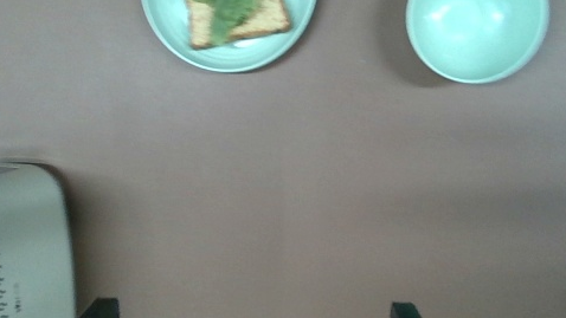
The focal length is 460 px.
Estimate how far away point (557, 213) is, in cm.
52.7
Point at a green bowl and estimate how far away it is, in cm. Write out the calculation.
Pixel: (478, 1)
Edges: (406, 14), (548, 14)
Size in pixels = 548 - 406 = 142 px
Physical size ~ 13.9 cm
Distance = focal length * physical size / size in pixels = 460 * 13.9 / 142 = 45.0 cm
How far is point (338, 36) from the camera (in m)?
0.528
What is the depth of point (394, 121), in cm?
53.3
